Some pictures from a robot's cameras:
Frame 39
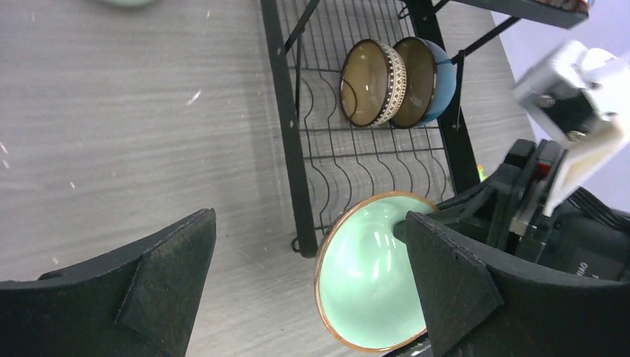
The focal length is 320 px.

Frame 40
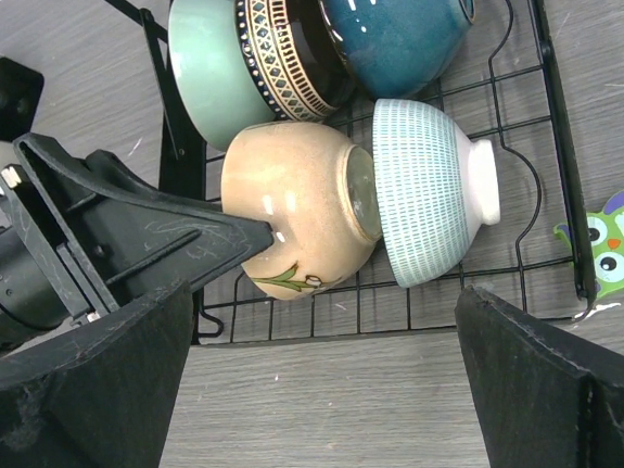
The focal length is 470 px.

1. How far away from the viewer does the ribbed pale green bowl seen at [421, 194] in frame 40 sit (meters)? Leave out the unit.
0.227
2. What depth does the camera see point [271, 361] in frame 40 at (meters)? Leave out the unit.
0.371
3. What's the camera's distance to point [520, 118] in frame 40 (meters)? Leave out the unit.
0.313
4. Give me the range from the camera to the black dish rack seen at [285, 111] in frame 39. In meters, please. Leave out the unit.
0.383
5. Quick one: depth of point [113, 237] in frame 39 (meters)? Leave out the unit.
0.322
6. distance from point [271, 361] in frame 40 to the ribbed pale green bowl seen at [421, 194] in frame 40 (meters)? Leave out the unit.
0.205
